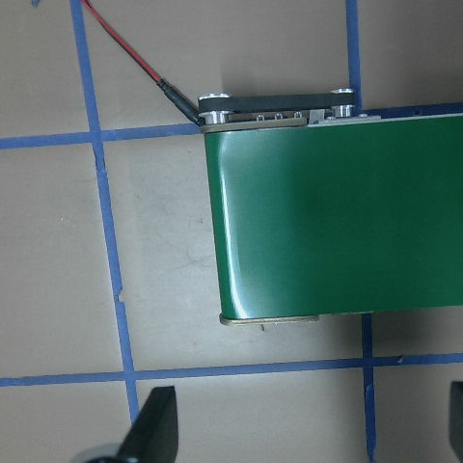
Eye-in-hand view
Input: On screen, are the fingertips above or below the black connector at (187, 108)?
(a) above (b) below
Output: b
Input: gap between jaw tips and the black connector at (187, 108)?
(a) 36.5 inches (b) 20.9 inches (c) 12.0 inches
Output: c
